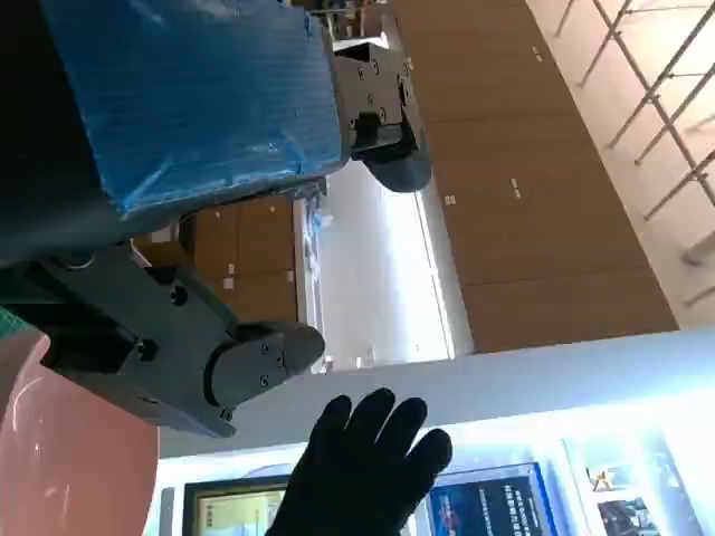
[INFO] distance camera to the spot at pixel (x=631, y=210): 7.8 ft.
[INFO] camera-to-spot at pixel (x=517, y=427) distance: 3.2 ft.
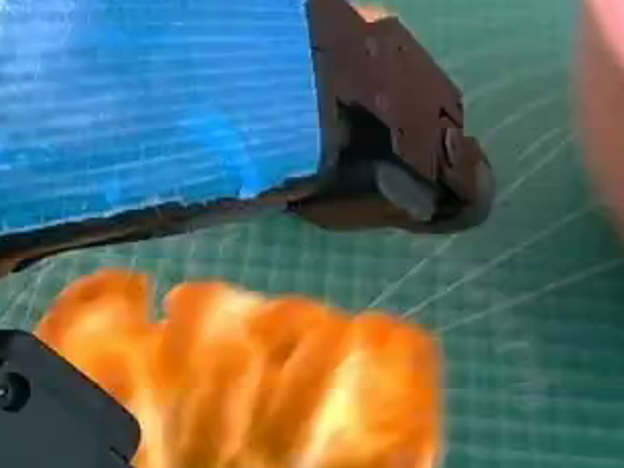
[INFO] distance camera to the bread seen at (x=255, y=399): 0.7 ft.
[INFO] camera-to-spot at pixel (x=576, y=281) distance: 0.9 ft.
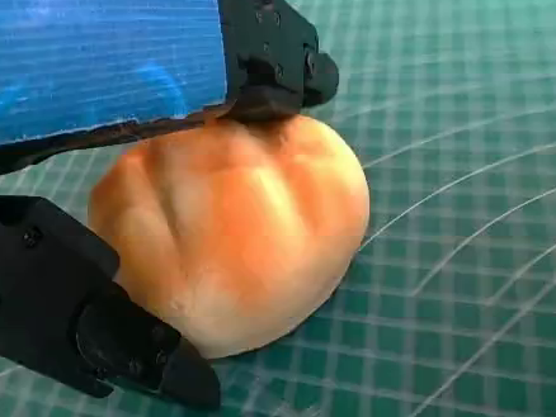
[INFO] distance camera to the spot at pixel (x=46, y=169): 0.6 ft.
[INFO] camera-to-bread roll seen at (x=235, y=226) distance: 0.4 ft.
